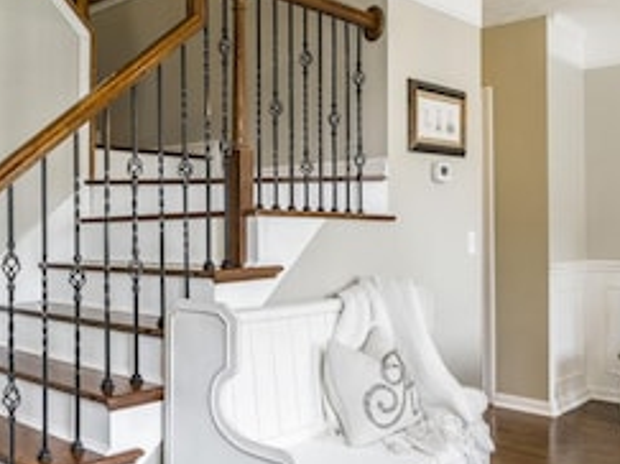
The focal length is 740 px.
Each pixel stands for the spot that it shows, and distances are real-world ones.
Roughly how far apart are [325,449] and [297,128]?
5.35 feet

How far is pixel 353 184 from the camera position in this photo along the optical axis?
3.49 meters

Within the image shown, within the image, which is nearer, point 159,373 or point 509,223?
point 159,373

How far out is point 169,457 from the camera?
2245 millimetres

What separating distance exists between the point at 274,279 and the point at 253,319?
6.3 inches

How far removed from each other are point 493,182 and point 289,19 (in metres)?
2.36

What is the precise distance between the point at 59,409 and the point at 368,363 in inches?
43.4

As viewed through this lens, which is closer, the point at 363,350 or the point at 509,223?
the point at 363,350

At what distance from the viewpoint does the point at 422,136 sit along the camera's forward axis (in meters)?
3.68

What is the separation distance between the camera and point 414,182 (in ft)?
12.1

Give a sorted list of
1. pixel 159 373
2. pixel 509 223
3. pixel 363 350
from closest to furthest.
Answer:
pixel 159 373 < pixel 363 350 < pixel 509 223

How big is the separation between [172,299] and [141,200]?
3.80 ft

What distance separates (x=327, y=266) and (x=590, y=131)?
3.32 m

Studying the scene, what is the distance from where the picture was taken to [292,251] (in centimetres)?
270

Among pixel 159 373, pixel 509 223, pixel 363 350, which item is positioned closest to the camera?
pixel 159 373

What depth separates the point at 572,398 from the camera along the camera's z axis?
5312 mm

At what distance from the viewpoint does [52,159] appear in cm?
318

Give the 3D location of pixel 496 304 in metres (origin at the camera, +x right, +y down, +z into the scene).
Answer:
(1.13, 0.47, 5.23)

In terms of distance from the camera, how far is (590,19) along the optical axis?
5.24m

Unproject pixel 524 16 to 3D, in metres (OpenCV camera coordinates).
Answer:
(1.26, -1.34, 5.04)

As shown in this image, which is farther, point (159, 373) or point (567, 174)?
point (567, 174)

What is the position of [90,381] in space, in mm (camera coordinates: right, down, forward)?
(-717, 488, 2329)

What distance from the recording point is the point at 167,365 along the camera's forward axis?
7.36 ft
